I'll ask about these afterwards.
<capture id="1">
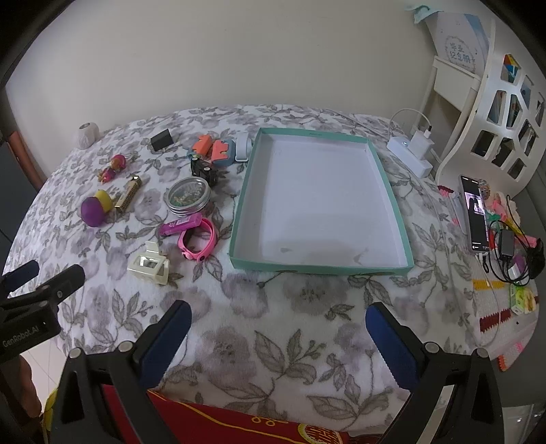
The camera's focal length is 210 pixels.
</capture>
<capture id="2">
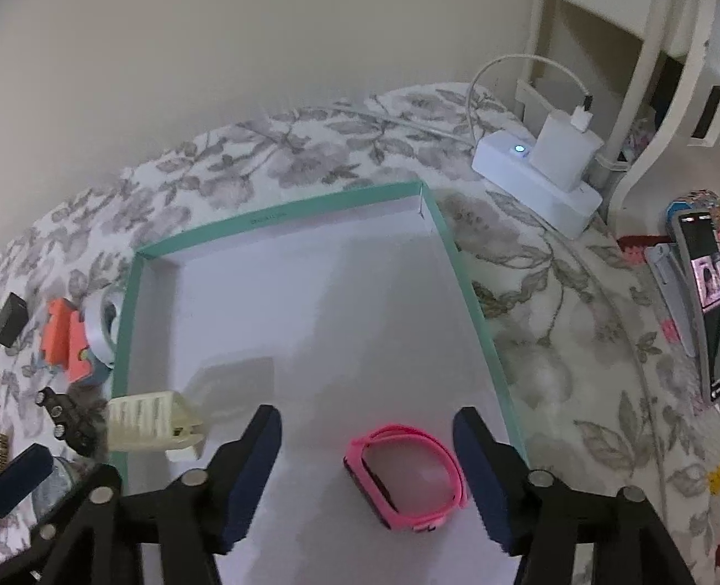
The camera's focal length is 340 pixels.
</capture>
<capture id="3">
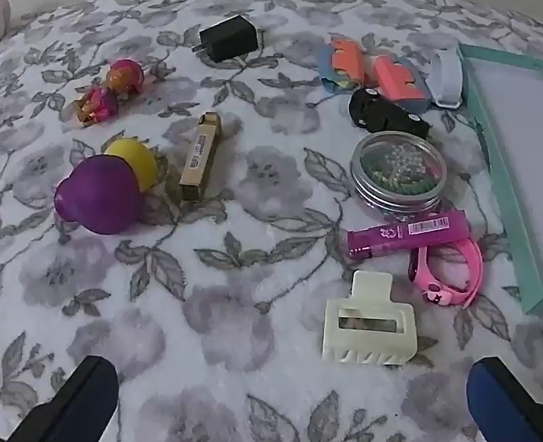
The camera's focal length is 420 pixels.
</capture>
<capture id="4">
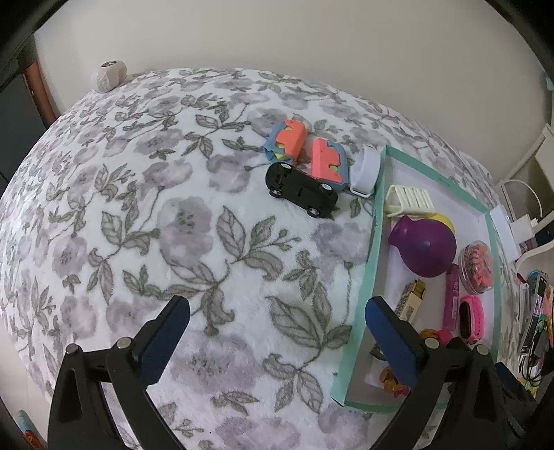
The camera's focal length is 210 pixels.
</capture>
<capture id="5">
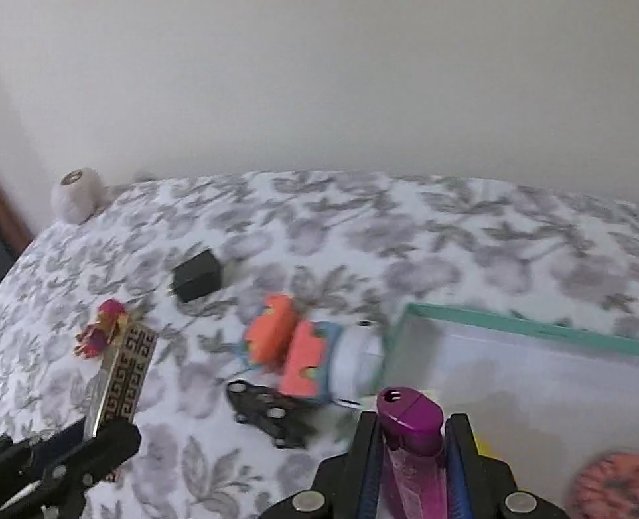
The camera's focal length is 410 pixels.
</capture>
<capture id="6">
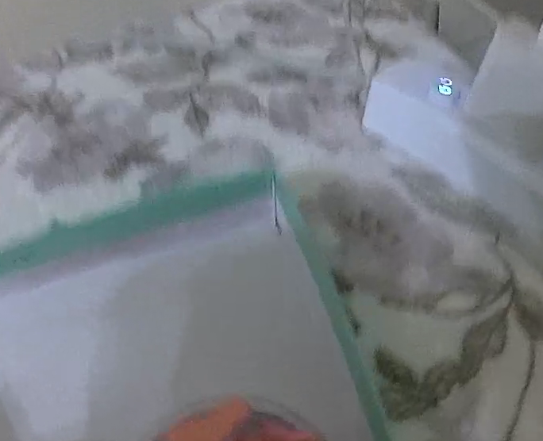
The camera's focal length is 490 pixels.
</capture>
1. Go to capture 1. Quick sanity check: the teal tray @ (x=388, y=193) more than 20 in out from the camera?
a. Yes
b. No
b
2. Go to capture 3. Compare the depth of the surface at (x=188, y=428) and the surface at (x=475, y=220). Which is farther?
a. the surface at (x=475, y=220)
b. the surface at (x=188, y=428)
a
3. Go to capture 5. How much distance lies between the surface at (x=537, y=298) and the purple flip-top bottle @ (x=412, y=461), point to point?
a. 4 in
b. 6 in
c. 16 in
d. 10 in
d
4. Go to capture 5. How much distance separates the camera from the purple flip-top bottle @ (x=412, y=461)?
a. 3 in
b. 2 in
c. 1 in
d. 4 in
d
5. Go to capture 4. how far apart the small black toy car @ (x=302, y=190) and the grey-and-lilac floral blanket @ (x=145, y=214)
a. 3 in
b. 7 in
b
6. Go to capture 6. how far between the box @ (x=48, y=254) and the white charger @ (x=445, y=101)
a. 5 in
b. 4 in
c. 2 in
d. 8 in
d
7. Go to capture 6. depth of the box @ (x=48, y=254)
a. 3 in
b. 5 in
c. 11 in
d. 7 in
d
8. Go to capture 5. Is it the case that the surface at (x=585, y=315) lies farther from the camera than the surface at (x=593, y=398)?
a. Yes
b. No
a
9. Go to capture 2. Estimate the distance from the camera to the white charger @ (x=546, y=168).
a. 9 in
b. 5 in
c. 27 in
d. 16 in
a
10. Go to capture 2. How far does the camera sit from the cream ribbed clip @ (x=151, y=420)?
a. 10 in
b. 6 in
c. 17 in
b
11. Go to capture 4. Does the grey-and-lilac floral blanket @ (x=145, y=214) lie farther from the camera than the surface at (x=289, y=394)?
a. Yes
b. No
a
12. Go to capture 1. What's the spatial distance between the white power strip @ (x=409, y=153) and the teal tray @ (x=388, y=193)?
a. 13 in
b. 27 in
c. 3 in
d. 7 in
d
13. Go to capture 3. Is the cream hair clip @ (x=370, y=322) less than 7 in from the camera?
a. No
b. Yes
a
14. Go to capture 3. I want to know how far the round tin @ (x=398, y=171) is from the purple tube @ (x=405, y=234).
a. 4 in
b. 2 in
b
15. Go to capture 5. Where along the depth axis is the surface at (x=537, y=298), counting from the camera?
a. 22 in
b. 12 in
b
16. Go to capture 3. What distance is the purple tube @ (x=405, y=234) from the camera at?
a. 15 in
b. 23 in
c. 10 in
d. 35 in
c
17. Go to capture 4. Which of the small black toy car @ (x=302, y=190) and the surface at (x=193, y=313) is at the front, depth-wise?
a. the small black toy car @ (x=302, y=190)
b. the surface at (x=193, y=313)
b
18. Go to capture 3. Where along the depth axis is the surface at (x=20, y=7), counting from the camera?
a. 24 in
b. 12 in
a
